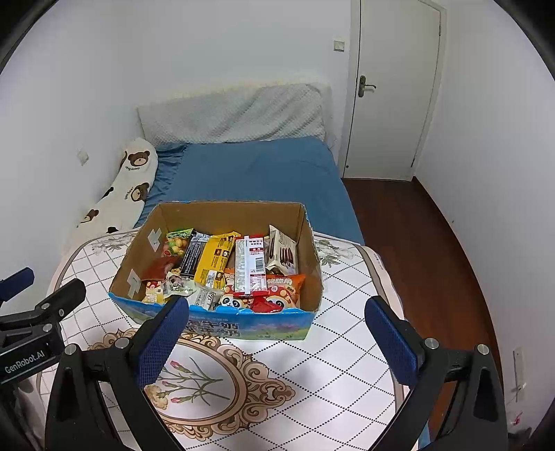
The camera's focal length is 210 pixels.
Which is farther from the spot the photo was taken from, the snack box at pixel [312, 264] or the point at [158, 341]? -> the snack box at pixel [312, 264]
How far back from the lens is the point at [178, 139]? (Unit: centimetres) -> approximately 148.2 centimeters
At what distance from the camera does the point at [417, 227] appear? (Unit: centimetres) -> approximately 151.7 centimeters
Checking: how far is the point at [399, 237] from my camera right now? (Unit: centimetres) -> approximately 145.5 centimeters
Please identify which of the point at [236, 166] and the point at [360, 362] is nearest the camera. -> the point at [360, 362]
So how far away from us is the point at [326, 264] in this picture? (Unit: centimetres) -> approximately 45.1 centimeters
